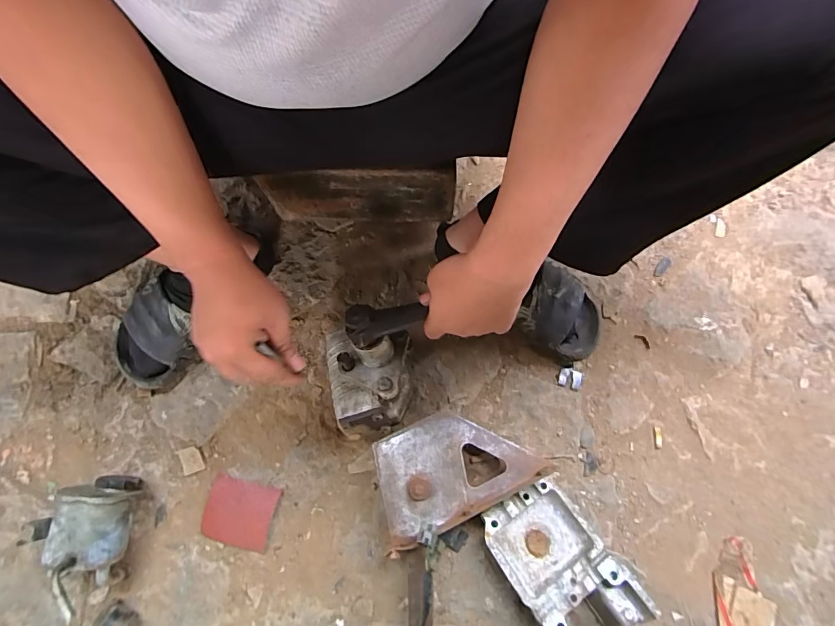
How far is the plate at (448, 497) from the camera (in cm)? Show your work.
Endpoints: (390, 538), (546, 460)
Physical span: about 23.4 cm
Apparent span = sqrt((546 - 390)^2 + (538 - 460)^2) = 174 px
Focal length: about 410 px
Depth = focal length * physical span / apparent span = 410 * 23.4 / 174 = 55.1 cm
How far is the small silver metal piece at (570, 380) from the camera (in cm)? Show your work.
Endpoints: (558, 374), (582, 382)
Physical span: about 4.2 cm
Apparent span = sqrt((582 - 558)^2 + (382 - 374)^2) = 25 px
Depth = focal length * physical span / apparent span = 410 * 4.2 / 25 = 68.9 cm
